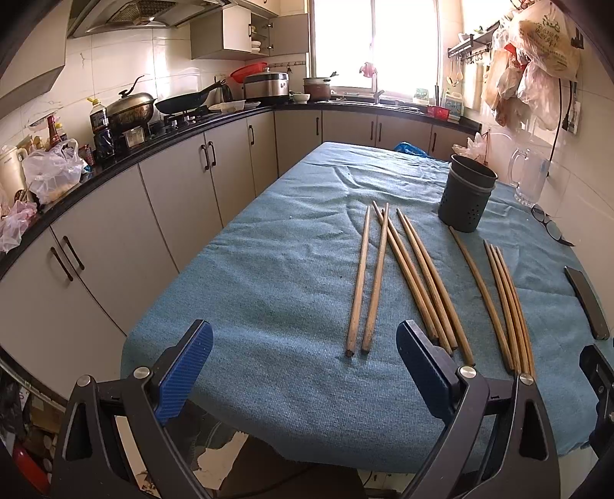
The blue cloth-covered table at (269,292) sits 8.8 in from the camera.
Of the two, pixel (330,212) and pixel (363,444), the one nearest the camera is pixel (363,444).
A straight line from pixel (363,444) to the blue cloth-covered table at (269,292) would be 6.2 in long.
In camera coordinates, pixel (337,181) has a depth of 17.0 in.
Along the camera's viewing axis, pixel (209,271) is 9.7 in out.
